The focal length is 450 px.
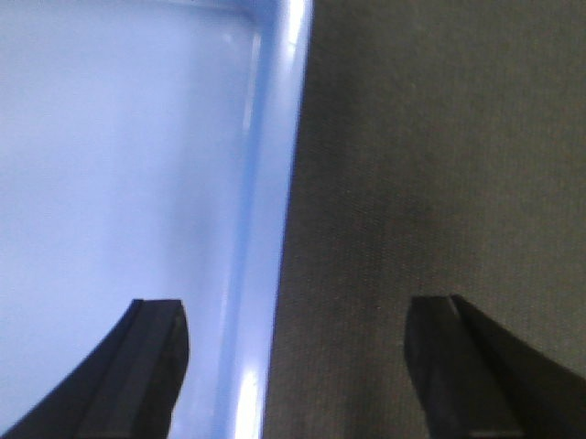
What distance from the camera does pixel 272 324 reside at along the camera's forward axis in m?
0.191

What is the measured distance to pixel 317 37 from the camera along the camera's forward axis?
241 mm

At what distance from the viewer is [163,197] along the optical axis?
0.240 metres

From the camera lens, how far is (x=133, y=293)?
0.774 ft

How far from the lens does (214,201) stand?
244 mm

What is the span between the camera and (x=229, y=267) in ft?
0.804

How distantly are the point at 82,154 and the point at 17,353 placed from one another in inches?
4.40

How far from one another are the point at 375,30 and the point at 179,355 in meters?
0.198

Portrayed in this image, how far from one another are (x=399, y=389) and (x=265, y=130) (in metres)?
0.156

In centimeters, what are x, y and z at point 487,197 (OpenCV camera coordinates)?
(10.3, -0.4, 23.9)

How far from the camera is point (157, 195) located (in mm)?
240

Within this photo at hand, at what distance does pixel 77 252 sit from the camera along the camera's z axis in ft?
0.783

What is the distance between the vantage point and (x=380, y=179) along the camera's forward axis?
24.0 centimetres

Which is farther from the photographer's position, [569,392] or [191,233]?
[191,233]

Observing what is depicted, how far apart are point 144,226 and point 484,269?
179 millimetres

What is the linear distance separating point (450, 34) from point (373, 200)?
100mm

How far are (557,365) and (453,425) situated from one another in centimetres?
2.2

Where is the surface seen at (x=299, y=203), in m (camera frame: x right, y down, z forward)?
(0.004, 0.000, 0.230)

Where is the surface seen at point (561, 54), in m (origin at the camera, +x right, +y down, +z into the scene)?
(0.144, -0.080, 0.242)

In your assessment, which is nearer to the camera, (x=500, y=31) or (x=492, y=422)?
(x=492, y=422)

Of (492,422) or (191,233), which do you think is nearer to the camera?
(492,422)
